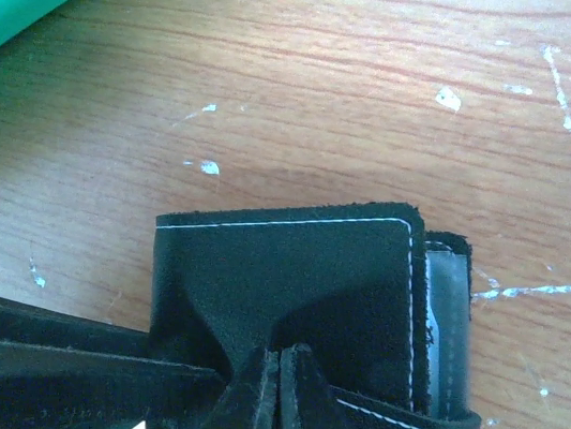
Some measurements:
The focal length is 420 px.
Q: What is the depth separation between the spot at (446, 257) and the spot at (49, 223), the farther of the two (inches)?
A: 1.7 inches
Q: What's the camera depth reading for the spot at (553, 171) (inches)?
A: 3.9 inches
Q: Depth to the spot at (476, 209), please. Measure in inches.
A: 4.1 inches
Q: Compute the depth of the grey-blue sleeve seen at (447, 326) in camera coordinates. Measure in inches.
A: 3.7 inches
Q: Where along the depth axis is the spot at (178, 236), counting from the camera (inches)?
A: 4.2 inches
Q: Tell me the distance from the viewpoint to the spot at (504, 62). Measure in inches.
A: 4.1 inches
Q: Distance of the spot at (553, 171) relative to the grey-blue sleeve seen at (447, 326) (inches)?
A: 1.8 inches
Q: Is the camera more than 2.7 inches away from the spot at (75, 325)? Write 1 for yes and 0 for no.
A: 1
